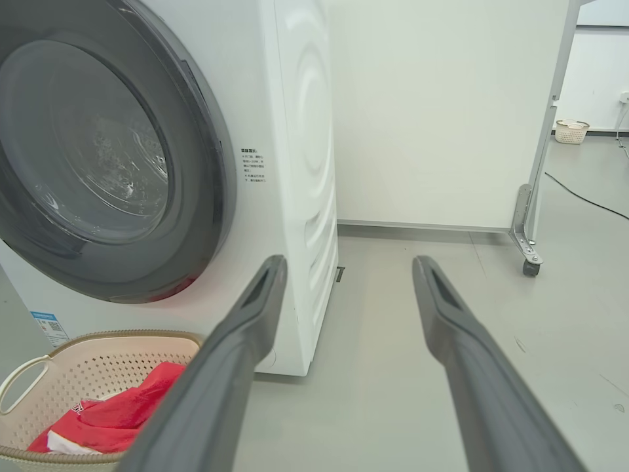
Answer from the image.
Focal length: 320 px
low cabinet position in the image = not in view
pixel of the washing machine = [304, 164]
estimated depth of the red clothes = 17 inches
